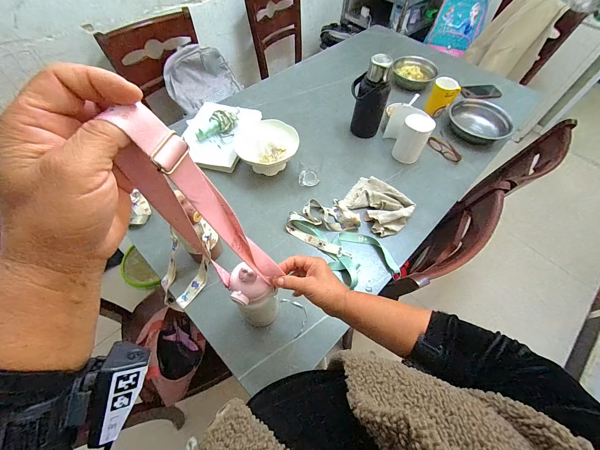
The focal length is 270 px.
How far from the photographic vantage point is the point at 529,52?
50.59 inches

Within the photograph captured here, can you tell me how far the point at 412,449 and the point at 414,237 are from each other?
633 mm

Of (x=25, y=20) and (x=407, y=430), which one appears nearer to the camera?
(x=407, y=430)

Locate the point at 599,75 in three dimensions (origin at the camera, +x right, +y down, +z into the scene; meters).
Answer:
(1.618, -0.809, 1.435)

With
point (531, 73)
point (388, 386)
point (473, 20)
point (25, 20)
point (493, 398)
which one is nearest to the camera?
point (388, 386)

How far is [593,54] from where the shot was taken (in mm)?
1298

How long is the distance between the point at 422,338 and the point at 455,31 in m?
1.905

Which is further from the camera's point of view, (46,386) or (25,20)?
(25,20)

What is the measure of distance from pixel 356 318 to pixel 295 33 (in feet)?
5.520

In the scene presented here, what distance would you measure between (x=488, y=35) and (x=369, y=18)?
710 millimetres

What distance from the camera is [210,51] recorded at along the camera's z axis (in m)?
1.219

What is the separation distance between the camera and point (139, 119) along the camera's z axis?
0.574 ft

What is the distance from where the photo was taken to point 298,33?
1523 millimetres

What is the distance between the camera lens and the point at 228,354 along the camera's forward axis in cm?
56.9

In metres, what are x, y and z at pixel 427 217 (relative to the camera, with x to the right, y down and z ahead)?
(0.361, -0.022, 0.751)

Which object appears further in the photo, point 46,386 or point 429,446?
point 46,386

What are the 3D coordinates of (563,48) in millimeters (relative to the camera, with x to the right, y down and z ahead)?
(1416, -945, 1423)

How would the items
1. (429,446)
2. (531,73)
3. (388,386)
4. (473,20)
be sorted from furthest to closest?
(473,20), (531,73), (388,386), (429,446)

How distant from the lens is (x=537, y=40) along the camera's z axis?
1.240 metres

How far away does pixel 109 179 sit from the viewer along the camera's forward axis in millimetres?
166

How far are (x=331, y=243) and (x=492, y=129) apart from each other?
0.725 metres

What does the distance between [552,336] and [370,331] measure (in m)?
1.518

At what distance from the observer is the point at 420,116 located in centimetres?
77.8
